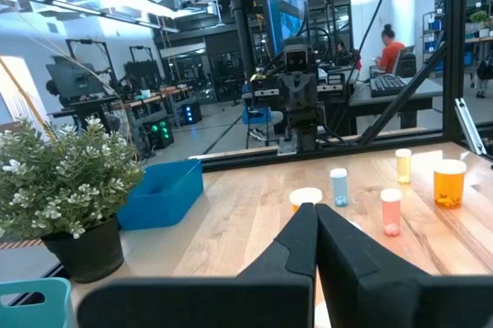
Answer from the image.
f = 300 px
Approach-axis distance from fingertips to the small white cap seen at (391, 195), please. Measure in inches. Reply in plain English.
For the fingertips to be even with the small white cap seen at (391, 195), the arm must advance 10.0 inches.
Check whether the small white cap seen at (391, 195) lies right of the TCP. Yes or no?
Yes.
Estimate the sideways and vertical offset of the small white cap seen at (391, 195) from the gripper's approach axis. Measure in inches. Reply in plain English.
Aligning the claw with the small white cap seen at (391, 195) in the tool frame takes 4.8 inches to the right and 4.4 inches down.
